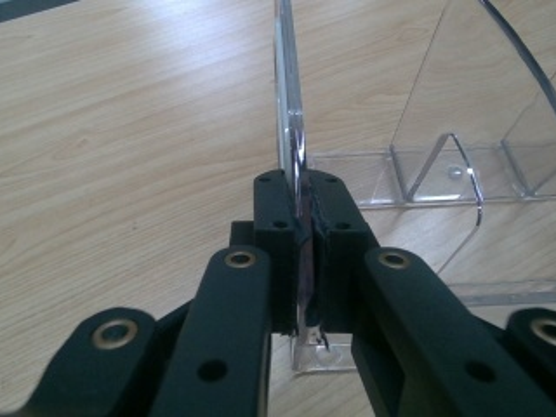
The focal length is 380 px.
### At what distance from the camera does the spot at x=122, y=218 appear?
0.247 meters

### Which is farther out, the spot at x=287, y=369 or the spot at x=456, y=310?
The spot at x=287, y=369

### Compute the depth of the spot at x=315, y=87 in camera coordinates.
0.308 meters

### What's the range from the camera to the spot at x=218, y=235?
0.239 meters

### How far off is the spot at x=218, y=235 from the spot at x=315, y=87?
0.151 meters

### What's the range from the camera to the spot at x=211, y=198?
0.253 meters

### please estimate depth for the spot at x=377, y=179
0.258 meters

